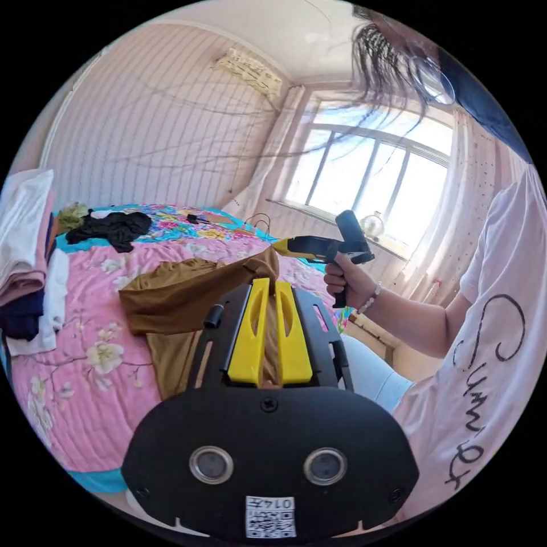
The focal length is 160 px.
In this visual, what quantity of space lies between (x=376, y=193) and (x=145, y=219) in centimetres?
213.7

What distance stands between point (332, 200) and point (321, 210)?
0.625ft

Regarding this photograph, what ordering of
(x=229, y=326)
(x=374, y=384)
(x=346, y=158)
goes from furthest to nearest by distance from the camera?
(x=346, y=158) > (x=374, y=384) > (x=229, y=326)

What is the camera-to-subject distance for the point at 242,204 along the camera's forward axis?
2056mm

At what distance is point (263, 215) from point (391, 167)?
1.764 metres

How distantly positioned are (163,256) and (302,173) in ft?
6.830

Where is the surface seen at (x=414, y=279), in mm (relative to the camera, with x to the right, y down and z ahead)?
(1284, 2, 1141)

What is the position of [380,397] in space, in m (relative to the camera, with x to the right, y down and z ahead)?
(0.247, 0.274, 0.261)

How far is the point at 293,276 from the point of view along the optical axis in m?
0.858

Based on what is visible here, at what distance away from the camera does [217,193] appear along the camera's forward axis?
74.43 inches

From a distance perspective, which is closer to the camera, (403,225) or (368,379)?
(368,379)

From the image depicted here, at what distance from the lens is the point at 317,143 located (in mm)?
1668

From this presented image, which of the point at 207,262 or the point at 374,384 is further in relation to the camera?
the point at 207,262

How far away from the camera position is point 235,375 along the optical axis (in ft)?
0.197

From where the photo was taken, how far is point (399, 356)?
120.1 centimetres

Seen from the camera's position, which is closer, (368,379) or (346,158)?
(368,379)

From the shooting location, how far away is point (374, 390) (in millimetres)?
287

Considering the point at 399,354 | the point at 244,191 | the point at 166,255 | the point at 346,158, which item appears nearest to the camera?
the point at 166,255

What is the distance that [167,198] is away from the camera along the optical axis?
1.468 meters

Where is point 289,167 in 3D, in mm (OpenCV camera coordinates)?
(204, -1560, 1921)

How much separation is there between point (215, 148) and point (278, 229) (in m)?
1.359

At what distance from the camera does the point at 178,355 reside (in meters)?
0.292

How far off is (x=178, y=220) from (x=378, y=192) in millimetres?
1989
